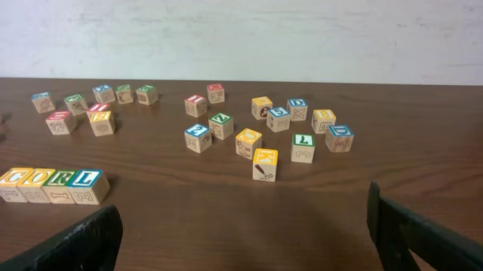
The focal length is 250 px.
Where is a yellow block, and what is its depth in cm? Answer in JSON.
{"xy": [266, 156], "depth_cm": 31.7}
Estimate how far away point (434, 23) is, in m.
0.508
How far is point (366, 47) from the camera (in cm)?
54.4
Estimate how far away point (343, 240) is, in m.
0.252
